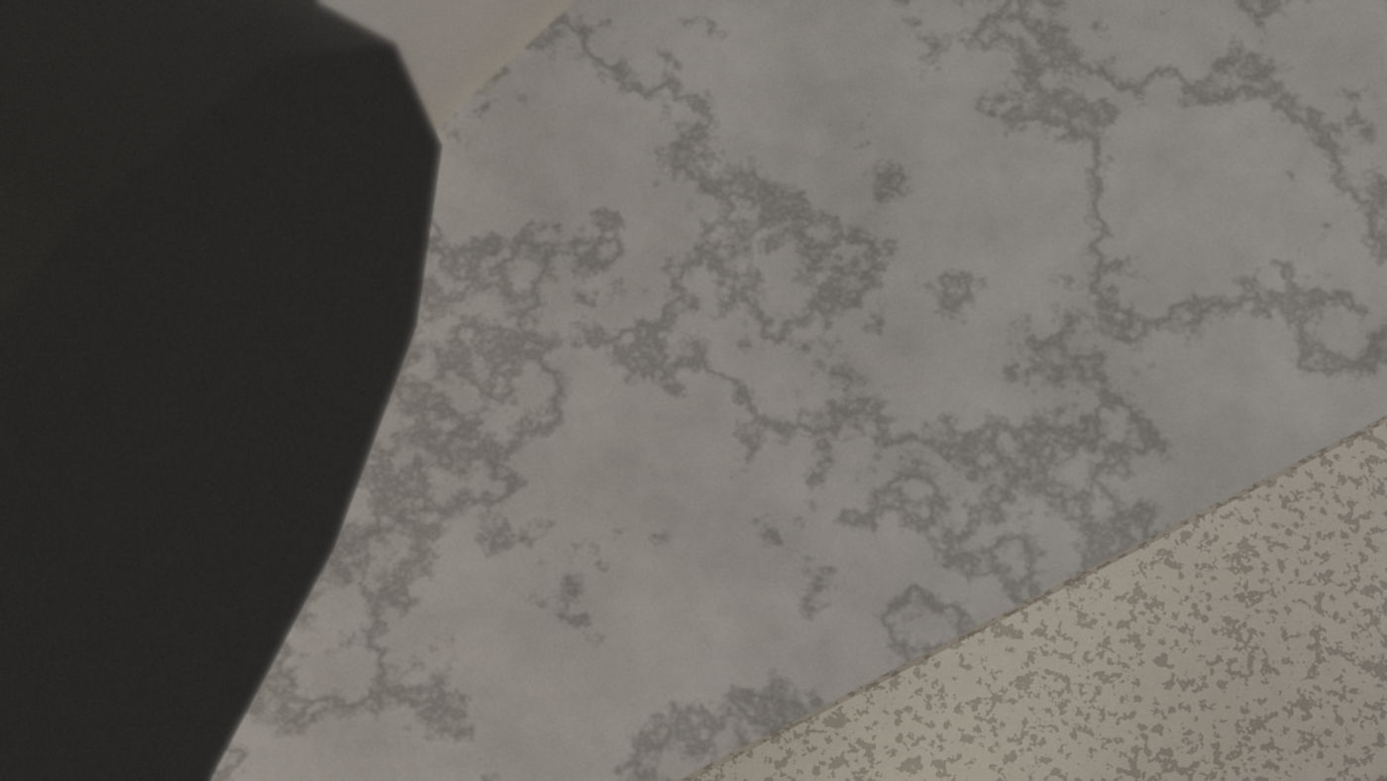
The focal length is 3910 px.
Prompt: The point at column 479, row 607 or the point at column 104, row 123, which one's closer? Tell me briefly.
Response: It looks like the point at column 104, row 123 is nearer.

Prompt: Which is the more distant of the point at column 280, row 584 and the point at column 889, row 465? Tell me briefly.
Response: The point at column 889, row 465 is further away.

Prompt: Is the point at column 679, row 545 nearer to the point the photo was taken from than the point at column 363, row 229?
Response: No

Prompt: need distance the point at column 104, row 123 to the point at column 479, row 607
Tell me briefly.
Response: Roughly 1.39 meters.

Prompt: From where this photo was taken, how far away is the point at column 319, row 599? Tell me briefly.
Response: Maybe 1.60 meters.

Prompt: How far is the point at column 319, row 599 located from the point at column 363, row 229? Tell me briefly.
Response: They're about 1.35 meters apart.

